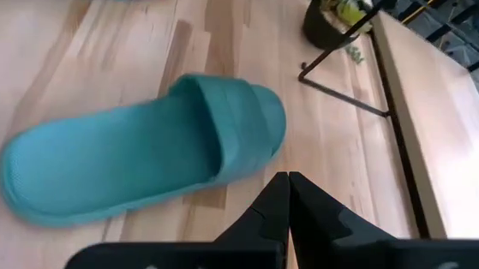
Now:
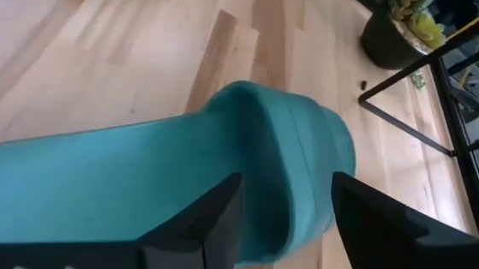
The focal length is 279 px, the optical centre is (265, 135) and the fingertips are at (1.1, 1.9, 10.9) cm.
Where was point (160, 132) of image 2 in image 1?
[140, 111]
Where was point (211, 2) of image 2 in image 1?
[171, 14]
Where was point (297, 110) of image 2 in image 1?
[230, 90]
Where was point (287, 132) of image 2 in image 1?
[219, 104]
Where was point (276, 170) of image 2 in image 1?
[214, 126]
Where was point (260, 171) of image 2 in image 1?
[206, 130]
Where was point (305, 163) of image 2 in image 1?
[233, 121]
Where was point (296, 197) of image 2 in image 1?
[224, 141]
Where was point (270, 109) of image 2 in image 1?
[208, 89]
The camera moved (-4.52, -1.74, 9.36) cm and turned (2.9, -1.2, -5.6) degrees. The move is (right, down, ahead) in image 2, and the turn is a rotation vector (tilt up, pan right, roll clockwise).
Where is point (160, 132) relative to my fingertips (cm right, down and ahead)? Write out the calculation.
In image 1: (140, 111)
Lens distortion: small
Without the rotation = (140, 111) rotated by (-2.9, 1.2, 5.6) degrees = (150, 114)
Parallax in y = 114 - 132 = -18 px
Pixels from centre = 114 - 135 = -21 px
Depth = (focal length × move down - pixels from centre × move ahead) / parallax = (279 × (-1.74) - (-21) × 9.36) / (-18) = (-485.46 - (-196.56)) / (-18) = -288.9 / (-18) = 16.0 cm
Right of the camera = (x - centre x) × depth / focal length = (160 - 265) × 16.0 / 279 = -6.0 cm
Down from the camera = (y - centre y) × depth / focal length = (132 - 135) × 16.0 / 279 = -0.2 cm
From the fingertips = (right, down, depth) - fingertips = (-6.0, -0.2, 16.0) - (1.1, 1.9, 10.9) = (-7.1, -2.1, 5.1) cm
Between the fingers? no
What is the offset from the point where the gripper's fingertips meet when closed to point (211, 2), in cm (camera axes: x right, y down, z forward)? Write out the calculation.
In image 1: (171, 14)
Lens distortion: small
Without the rotation = (171, 14) rotated by (-2.9, 1.2, 5.6) degrees = (191, 23)
Parallax in y = 23 - 2 = 21 px
Pixels from centre = 23 - 135 = -112 px
Depth = (focal length × move down - pixels from centre × move ahead) / parallax = (279 × (-1.74) - (-112) × 9.36) / 21 = (-485.46 - (-1048.32)) / 21 = 562.86 / 21 = 26.8 cm
Right of the camera ≈ -5.3 cm
Down from the camera ≈ -13.0 cm
From the fingertips = (right, down, depth) - fingertips = (-5.3, -13.0, 26.8) - (1.1, 1.9, 10.9) = (-6.4, -14.9, 15.9) cm
Between the fingers? no
